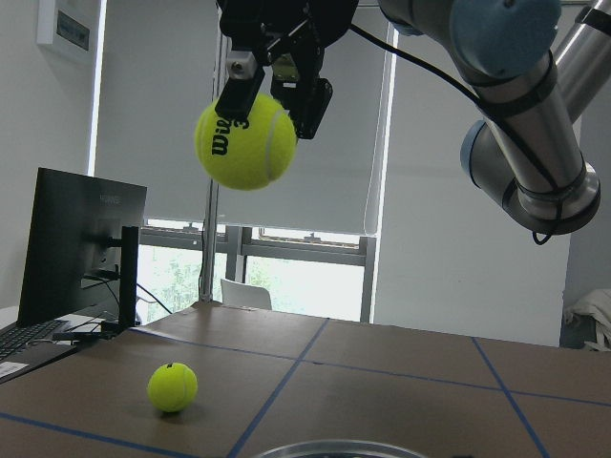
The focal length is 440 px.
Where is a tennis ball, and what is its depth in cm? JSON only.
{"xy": [244, 155], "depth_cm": 27.0}
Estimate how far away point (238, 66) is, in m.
0.250
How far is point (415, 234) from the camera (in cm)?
237.8
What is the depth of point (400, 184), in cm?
238.1
